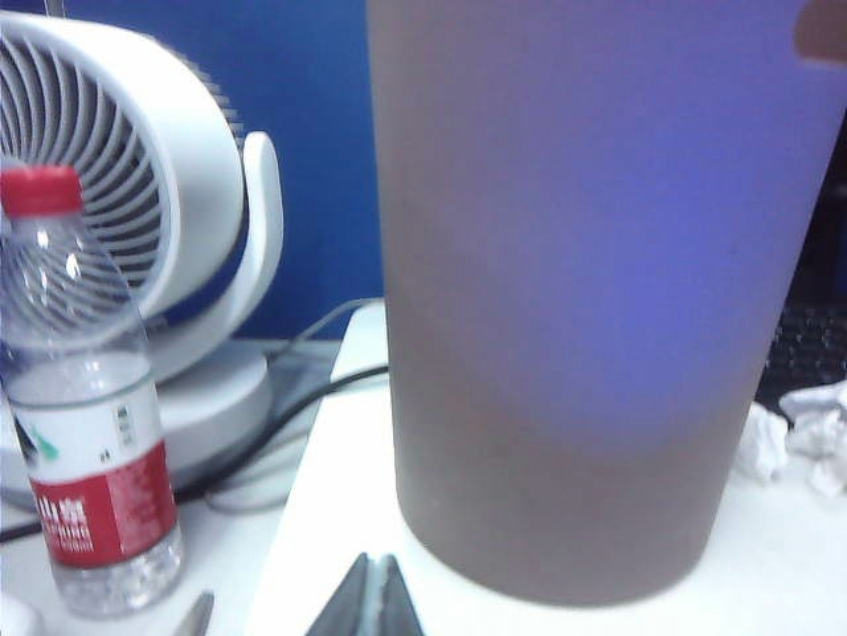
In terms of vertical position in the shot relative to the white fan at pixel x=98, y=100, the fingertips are further down.
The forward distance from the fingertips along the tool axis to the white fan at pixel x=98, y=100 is 11.2 in.
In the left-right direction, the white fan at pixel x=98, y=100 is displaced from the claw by 7.0 in to the left.
